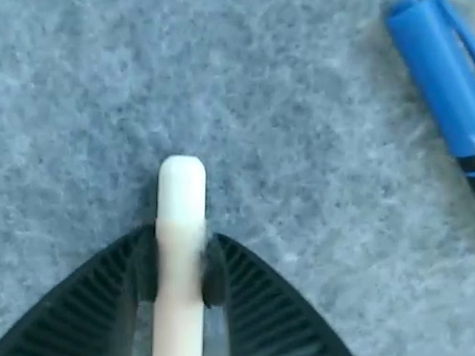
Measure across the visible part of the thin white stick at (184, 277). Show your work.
Real span ≈ 1.0 cm
Edges: (158, 277), (201, 278)
Span in the image = √((201 - 158)² + (278 - 277)²) = 43 px
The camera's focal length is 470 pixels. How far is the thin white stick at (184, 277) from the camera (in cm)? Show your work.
Distance = focal length · real span / span in the image = 470 · 1.0 / 43 = 10.9 cm
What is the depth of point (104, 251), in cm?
10.6
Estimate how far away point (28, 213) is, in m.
0.116
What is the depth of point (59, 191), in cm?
11.6
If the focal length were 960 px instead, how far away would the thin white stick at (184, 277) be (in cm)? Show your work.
Distance = focal length · real span / span in the image = 960 · 1.0 / 43 = 22.3 cm
